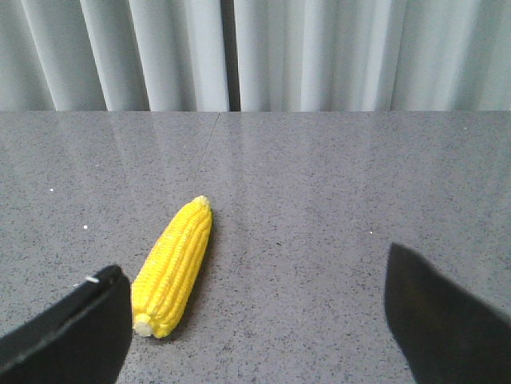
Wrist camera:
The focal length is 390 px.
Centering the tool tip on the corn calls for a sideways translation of 3.2 inches to the left.
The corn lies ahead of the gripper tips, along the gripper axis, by 7.2 inches.
